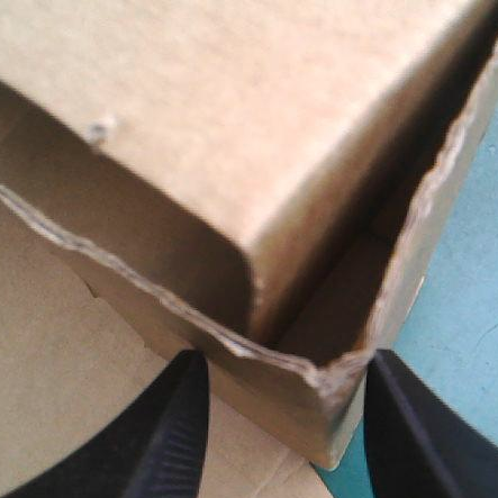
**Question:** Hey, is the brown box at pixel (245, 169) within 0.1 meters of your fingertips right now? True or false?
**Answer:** True

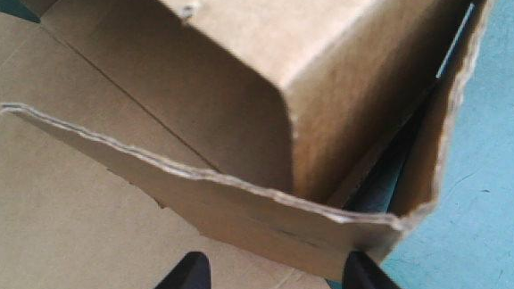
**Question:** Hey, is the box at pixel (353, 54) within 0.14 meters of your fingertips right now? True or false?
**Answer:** True

